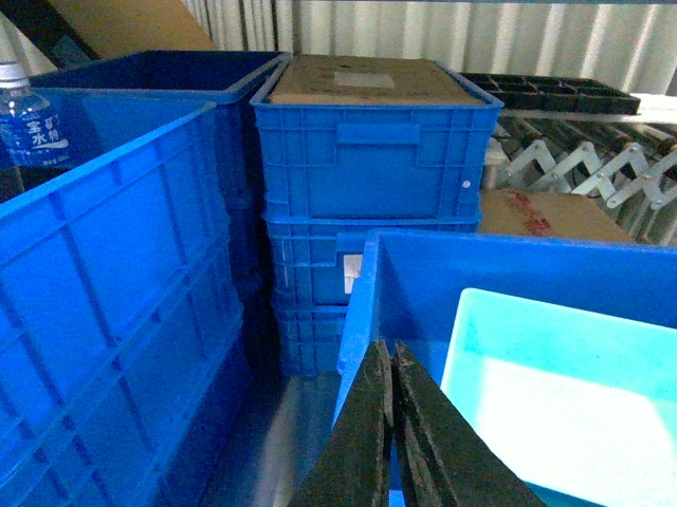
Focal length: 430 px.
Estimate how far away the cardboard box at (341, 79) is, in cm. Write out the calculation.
Real size ≈ 28.4 cm
Opposite edges: (280, 79), (453, 79)
Size in pixels = 453 - 280 = 173 px
Depth = focal length · real size / size in pixels = 430 · 28.4 / 173 = 70.6 cm
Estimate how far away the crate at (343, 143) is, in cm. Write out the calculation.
Real size ≈ 29.6 cm
Opposite edges: (261, 141), (485, 148)
Size in pixels = √((485 - 261)² + (148 - 141)²) = 224 px
Depth = focal length · real size / size in pixels = 430 · 29.6 / 224 = 56.8 cm
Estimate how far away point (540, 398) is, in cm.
51.8
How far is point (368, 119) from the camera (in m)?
0.541
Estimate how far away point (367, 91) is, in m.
0.628
